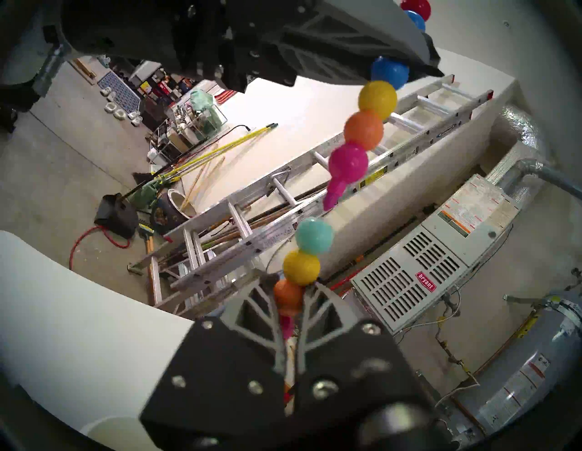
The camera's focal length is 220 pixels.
the depth at the spot at x=87, y=89 in feet? Round it. 7
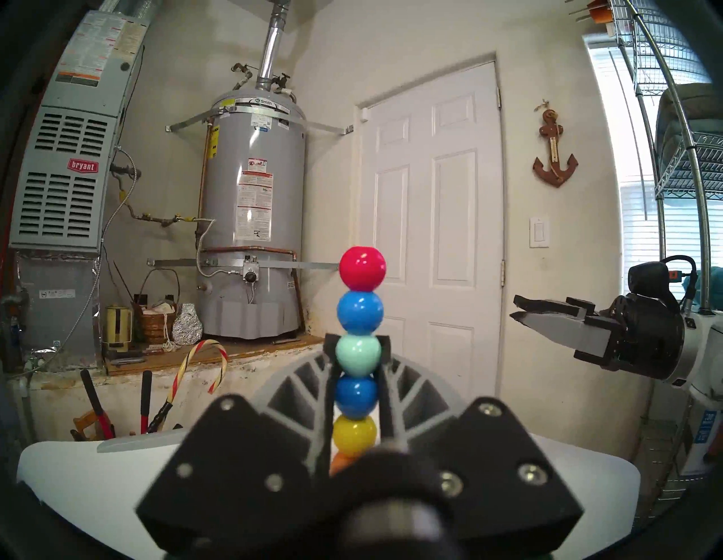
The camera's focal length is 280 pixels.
the depth at the spot at x=288, y=35 in feet? Round it. 7
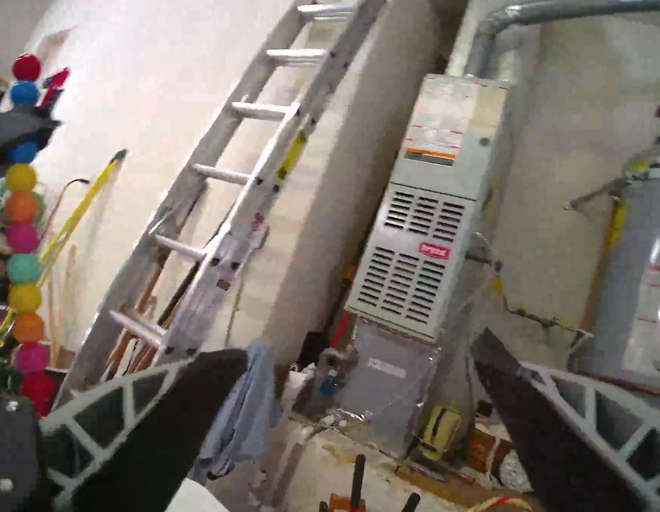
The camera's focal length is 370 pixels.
the depth at the spot at x=181, y=198 in feet? Round it. 5
